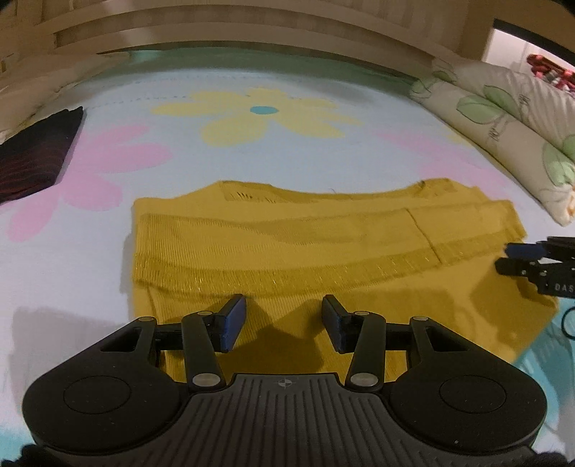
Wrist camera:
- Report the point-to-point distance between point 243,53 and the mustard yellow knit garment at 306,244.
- 0.811 metres
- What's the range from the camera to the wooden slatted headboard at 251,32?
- 0.700 metres
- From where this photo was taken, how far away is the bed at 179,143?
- 0.285 metres
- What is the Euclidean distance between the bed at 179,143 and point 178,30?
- 0.715 metres
